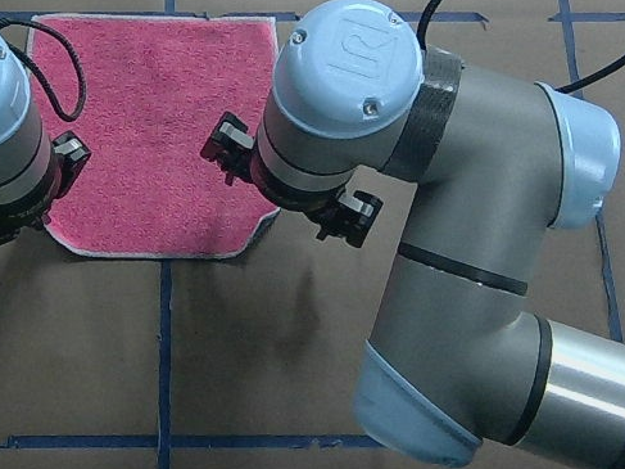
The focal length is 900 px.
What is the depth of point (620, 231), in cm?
82.3
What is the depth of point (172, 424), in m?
0.761
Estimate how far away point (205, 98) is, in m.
0.862
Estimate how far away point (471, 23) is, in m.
0.897
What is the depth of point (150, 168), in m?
0.835
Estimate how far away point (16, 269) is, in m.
0.806
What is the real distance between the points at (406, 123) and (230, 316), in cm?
35.3
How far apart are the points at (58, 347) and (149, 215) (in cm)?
14.1
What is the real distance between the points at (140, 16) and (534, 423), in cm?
54.2
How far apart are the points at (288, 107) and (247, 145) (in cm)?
19.1
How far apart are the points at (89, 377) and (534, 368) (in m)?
0.406
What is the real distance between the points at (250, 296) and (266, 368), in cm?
6.3
